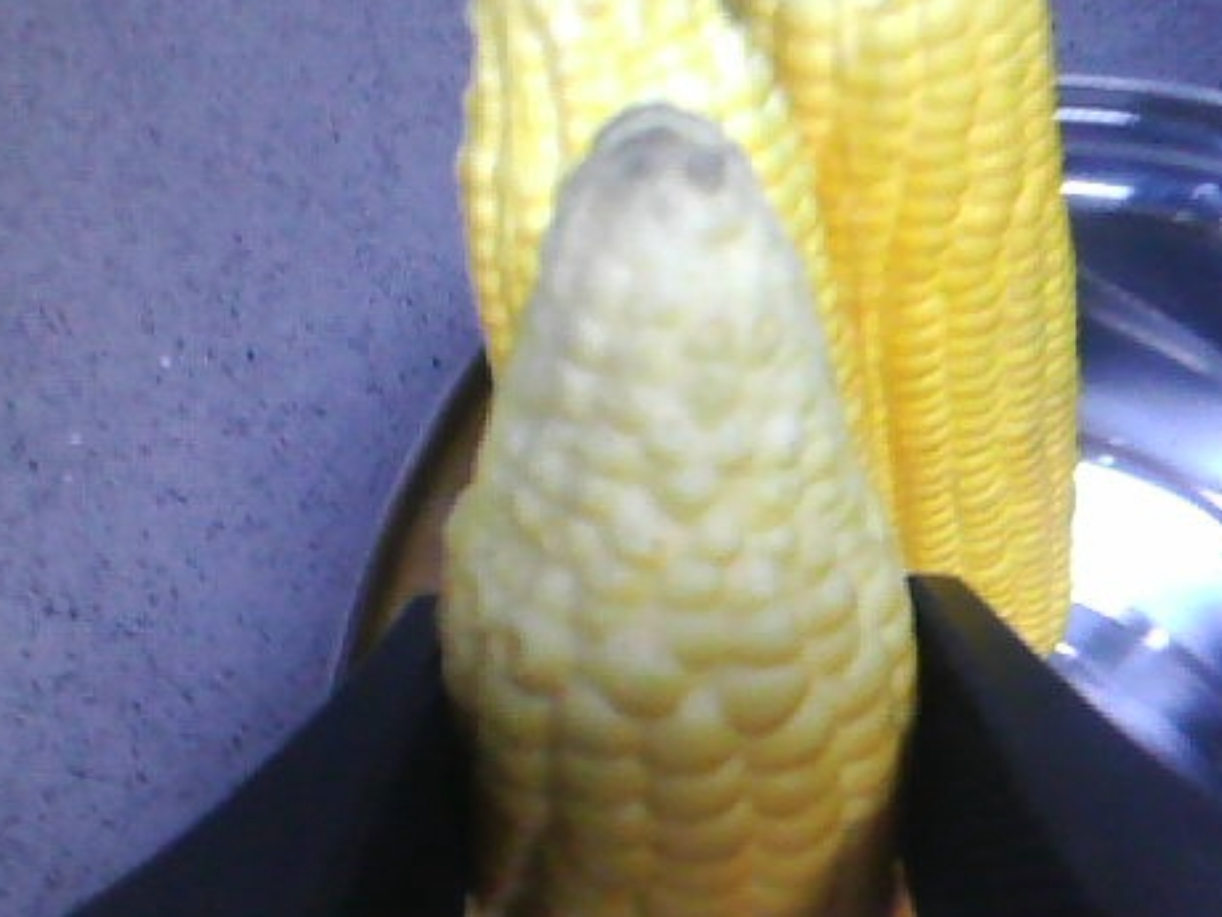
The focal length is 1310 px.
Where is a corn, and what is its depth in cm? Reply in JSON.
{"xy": [684, 657], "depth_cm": 9.2}
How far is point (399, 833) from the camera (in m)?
0.079
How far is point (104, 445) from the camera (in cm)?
32.6
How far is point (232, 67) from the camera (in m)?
0.395
